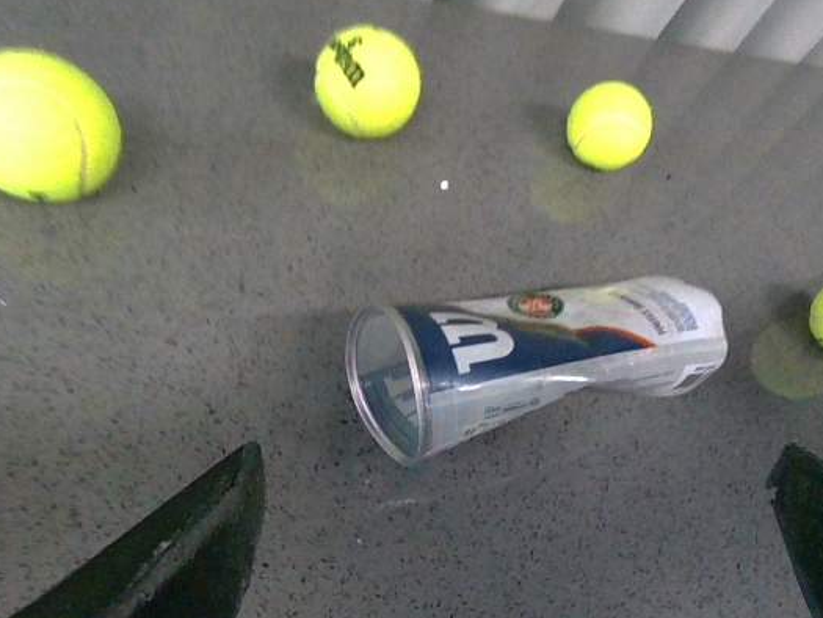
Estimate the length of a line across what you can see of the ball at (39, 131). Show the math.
Physical size ≈ 6.5 cm
Edge pixels: (39, 50), (39, 199)
Size in the image = 199 - 50 = 149 px
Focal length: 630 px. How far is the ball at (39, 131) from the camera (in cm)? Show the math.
Distance from the camera = focal length · physical size / size in the image = 630 · 6.5 / 149 = 27.5 cm
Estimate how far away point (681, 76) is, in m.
0.677
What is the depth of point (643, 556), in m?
0.330
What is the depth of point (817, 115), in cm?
77.6
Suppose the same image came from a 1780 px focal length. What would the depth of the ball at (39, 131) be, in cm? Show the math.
Distance from the camera = focal length · physical size / size in the image = 1780 · 6.5 / 149 = 77.7 cm
